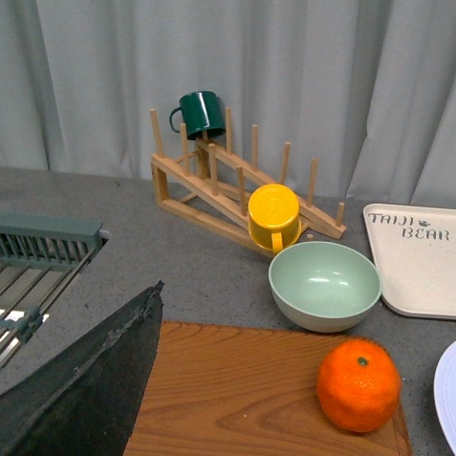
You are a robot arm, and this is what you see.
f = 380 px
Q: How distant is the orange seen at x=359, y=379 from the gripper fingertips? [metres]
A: I estimate 0.25 m.
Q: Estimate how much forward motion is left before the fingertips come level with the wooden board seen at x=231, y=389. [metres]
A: Approximately 0.17 m.
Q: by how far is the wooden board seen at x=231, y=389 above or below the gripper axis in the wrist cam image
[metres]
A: Should be 0.26 m down.
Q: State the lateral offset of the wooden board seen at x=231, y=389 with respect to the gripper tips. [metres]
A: Should be 0.06 m to the left.
